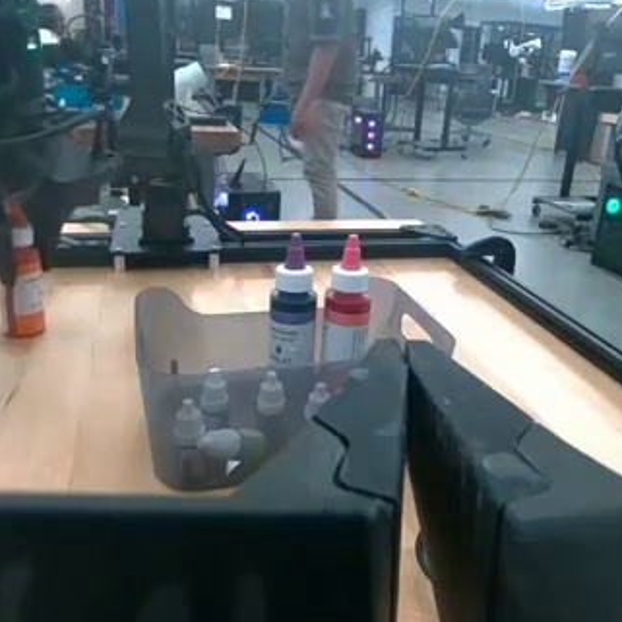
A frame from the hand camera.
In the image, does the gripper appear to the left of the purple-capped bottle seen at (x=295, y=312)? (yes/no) No.
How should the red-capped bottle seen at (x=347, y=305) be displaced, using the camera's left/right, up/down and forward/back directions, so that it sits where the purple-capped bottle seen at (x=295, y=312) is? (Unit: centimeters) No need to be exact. Left 4 centimeters / down 1 centimeter / back 0 centimeters.
